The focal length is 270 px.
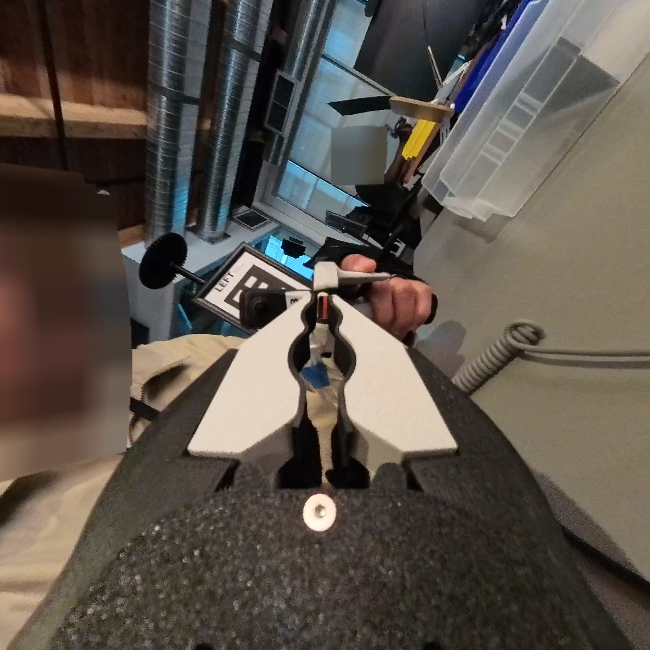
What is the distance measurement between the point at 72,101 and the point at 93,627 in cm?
353.9

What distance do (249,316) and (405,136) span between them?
288.9 cm

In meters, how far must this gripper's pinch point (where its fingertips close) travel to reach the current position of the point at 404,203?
1.71

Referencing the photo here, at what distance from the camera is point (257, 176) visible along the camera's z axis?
15.633 feet

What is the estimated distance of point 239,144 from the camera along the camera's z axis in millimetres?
3329

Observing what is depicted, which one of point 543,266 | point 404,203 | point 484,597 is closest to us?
point 484,597

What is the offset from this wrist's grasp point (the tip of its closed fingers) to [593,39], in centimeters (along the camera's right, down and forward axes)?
(24.0, -24.0, 9.1)

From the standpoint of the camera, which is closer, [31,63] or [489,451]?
[489,451]

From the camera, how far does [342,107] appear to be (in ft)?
3.60

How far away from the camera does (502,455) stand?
6.3 cm

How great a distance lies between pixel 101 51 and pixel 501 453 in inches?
144.28

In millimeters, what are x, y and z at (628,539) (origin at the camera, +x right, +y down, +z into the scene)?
(113, 80, 102)

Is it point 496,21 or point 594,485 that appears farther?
point 496,21

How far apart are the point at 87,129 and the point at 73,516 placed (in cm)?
309.7

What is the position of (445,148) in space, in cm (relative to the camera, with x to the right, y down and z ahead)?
(20.2, -29.5, 45.6)

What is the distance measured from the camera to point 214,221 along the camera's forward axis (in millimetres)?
3721

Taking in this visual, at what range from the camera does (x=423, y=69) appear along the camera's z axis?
2881 mm

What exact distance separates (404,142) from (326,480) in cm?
294.2

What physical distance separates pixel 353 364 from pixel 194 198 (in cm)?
456.7

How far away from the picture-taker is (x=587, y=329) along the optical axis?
161 mm

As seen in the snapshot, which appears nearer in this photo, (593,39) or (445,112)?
(593,39)

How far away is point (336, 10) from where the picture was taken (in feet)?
12.78

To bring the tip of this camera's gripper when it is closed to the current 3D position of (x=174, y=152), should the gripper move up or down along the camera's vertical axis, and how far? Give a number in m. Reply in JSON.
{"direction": "up", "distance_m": 1.650}

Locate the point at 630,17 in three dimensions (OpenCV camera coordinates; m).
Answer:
(0.264, -0.265, 0.235)

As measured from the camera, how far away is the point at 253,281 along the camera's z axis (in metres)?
0.80

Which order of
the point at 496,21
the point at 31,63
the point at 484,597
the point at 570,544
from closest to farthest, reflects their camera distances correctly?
1. the point at 484,597
2. the point at 570,544
3. the point at 496,21
4. the point at 31,63

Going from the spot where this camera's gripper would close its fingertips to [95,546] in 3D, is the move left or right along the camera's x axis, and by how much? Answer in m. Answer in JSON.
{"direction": "left", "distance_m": 0.040}
